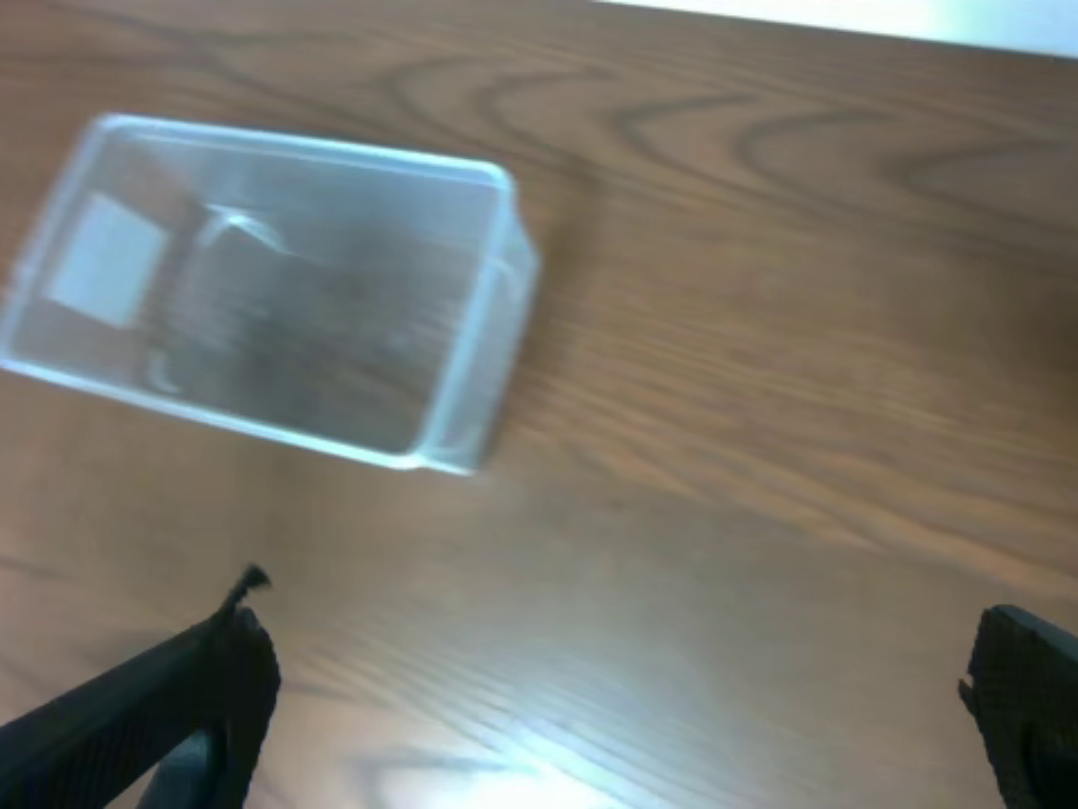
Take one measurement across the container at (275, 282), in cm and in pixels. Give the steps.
True size ≈ 31.7 cm
Edge pixels: (40, 223), (521, 334)
Size in the image = √((521 − 40)² + (334 − 223)²) = 494 px
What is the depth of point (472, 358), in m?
0.413
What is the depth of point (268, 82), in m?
0.604
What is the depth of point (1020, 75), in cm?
48.1
